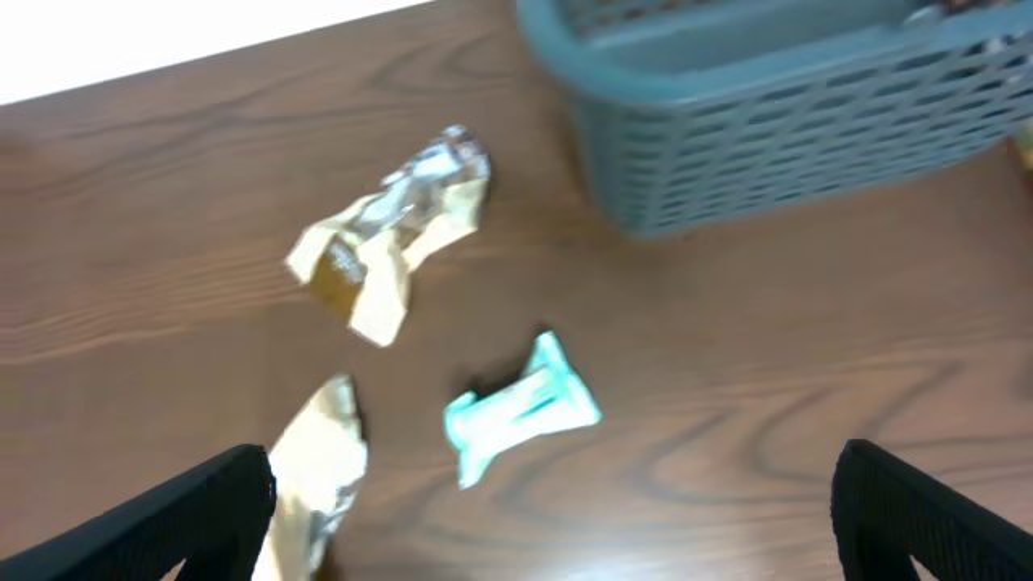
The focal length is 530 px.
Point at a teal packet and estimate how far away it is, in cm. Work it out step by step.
Pixel: (520, 409)
Opposite edges: (448, 439), (577, 374)
Apparent size = √((577 − 448)² + (439 − 374)²) = 144 px
True size ≈ 12.2 cm
Distance from the camera = focal length × true size ÷ apparent size = 530 × 12.2 ÷ 144 = 44.9 cm
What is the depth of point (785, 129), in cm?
31.0
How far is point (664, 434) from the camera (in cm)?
44.8
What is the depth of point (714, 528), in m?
0.423
